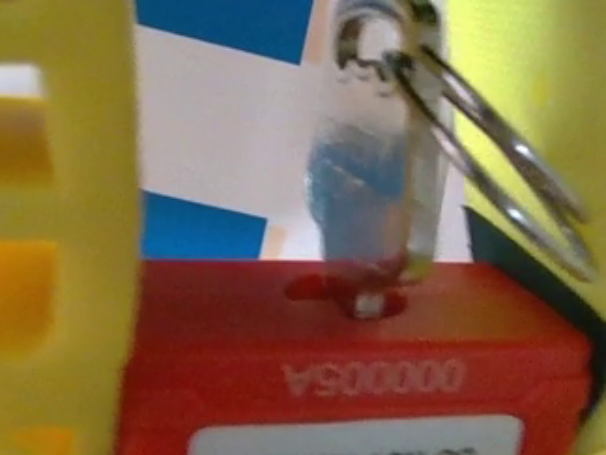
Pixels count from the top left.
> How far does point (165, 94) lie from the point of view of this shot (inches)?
22 inches
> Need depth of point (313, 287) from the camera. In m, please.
0.07 metres
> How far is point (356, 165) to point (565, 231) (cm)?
2 centimetres
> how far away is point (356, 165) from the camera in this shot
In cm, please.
6 centimetres
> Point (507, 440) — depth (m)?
0.06 metres
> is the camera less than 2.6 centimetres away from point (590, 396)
no
